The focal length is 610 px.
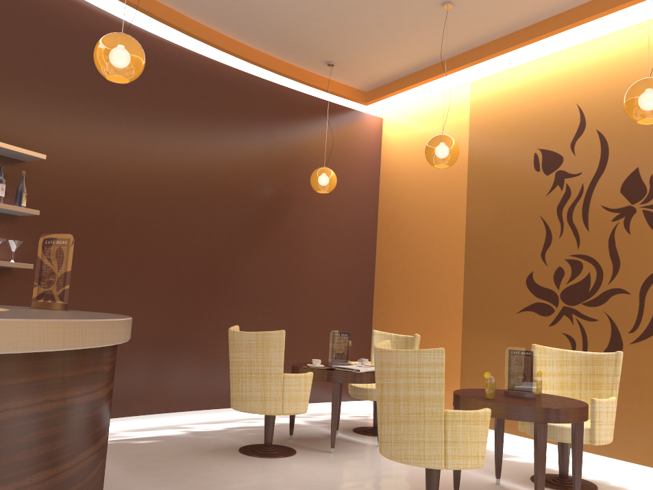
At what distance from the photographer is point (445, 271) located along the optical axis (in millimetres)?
6882

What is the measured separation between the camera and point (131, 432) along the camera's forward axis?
5482 mm

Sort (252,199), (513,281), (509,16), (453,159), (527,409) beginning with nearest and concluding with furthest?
(527,409) → (453,159) → (509,16) → (513,281) → (252,199)

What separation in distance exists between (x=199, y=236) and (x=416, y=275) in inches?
103

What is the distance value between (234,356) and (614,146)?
379 cm

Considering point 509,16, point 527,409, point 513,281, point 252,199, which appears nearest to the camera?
point 527,409

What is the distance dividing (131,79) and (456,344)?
14.6ft

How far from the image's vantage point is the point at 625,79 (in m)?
5.38

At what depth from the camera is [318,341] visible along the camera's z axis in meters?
7.31

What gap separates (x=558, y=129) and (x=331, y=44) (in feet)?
8.16

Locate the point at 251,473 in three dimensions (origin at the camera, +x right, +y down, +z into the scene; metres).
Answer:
(-0.54, 1.64, 4.37)

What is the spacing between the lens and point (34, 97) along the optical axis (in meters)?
5.02

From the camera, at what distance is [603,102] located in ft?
18.1

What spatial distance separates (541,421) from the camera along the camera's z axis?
12.1 feet

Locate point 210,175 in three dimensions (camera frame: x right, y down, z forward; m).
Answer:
(-1.23, -0.74, 6.45)

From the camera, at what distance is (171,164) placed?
6121 millimetres

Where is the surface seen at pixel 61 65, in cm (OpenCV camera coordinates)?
(-227, -154, 522)

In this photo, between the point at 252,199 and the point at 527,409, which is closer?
the point at 527,409

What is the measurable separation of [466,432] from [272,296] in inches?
151

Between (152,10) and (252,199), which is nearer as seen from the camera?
(152,10)

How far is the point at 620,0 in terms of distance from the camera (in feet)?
16.5

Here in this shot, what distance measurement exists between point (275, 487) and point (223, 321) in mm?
2682

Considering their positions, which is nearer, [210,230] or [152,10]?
[152,10]
